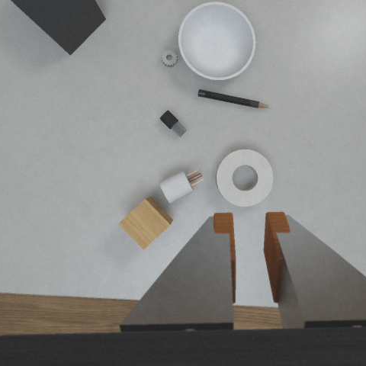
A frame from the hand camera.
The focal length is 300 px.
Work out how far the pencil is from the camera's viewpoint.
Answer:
~37.9 centimetres.
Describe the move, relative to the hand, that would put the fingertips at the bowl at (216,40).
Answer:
1.5 centimetres left, 6.3 centimetres up, 32.2 centimetres forward.
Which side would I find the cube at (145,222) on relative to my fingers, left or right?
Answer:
Left.
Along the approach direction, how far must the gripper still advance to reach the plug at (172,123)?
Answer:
~26.6 centimetres.
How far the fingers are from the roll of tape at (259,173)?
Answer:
~25.9 centimetres.
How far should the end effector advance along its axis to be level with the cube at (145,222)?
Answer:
~18.9 centimetres.
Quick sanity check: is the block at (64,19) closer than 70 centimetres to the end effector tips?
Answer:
Yes.
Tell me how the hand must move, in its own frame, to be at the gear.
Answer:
7.6 centimetres left, 4.7 centimetres up, 30.6 centimetres forward.
